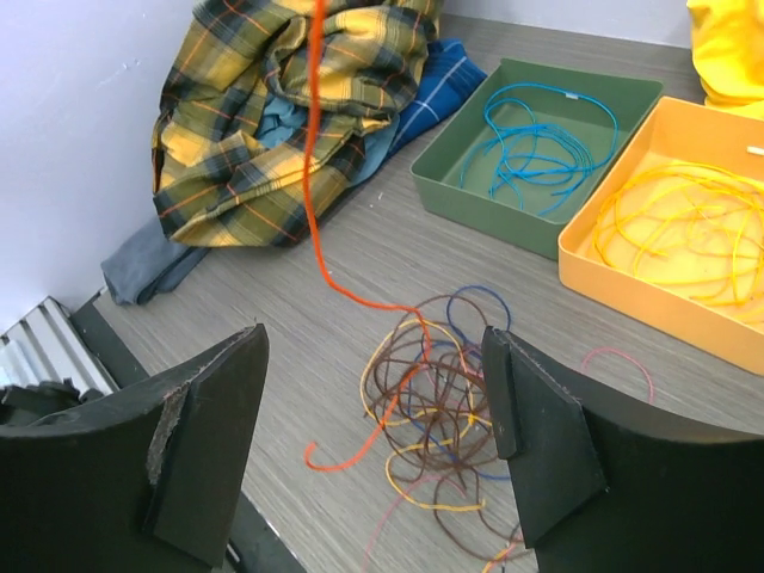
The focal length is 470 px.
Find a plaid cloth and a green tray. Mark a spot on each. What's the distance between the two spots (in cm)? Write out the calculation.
Plaid cloth: at (227, 191), depth ≈ 49.9 cm
Green tray: at (629, 98), depth ≈ 48.3 cm
Offset in the image plane ≈ 43.4 cm
Depth offset = 49.9 - 48.3 = 1.6 cm
Straight-line distance = √(offset in the image plane² + depth offset²) = √(43.4² + 1.6²) = 43.4 cm
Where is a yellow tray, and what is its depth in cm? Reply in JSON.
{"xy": [683, 131], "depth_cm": 44.8}
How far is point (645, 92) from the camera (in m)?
0.468
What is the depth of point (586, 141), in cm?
52.2
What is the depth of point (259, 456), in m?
0.431
